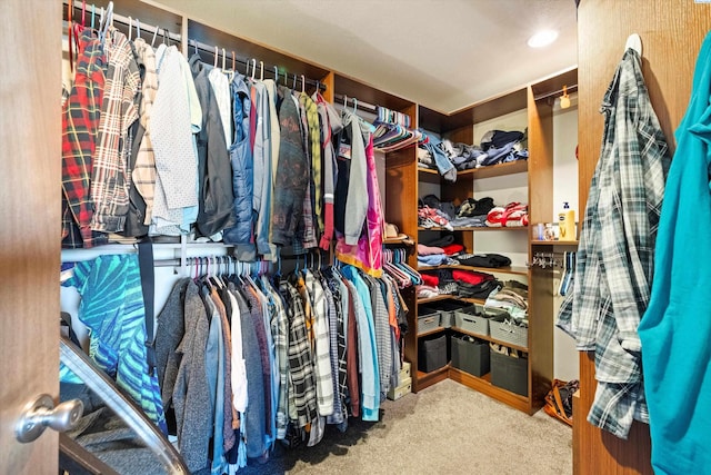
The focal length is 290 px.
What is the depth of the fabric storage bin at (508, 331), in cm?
212.9
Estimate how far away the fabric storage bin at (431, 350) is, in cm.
237.1
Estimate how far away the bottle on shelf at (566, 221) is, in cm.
201.0
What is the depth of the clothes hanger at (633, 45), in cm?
77.9
